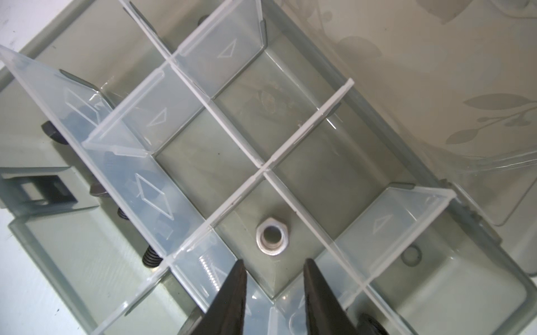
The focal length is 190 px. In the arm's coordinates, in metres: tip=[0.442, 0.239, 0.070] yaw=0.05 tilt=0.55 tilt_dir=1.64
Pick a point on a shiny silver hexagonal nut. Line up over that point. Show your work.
Shiny silver hexagonal nut: at (271, 232)
Spot straight below the gripper: (273, 238)
Gap right in the picture: about -0.002 m
Gap up in the picture: about 0.004 m
Picture right, in the arm's axes = (cos(yaw), sin(yaw)) = (cos(0.05), sin(0.05)) = (0.999, 0.050)
Picture up, in the arm's axes = (-sin(yaw), cos(yaw)) = (-0.050, 0.999)
Move = gap right * picture right + gap up * picture up = -0.002 * (0.999, 0.050) + 0.004 * (-0.050, 0.999) = (-0.002, 0.004) m
Goal = tip + move = (0.442, 0.239) + (-0.002, 0.004) = (0.440, 0.243) m
Distance to move = sqrt((-0.002)^2 + 0.004^2) = 0.004 m
Lined up to begin with (within 0.02 m)? 0.004 < 0.02, so yes
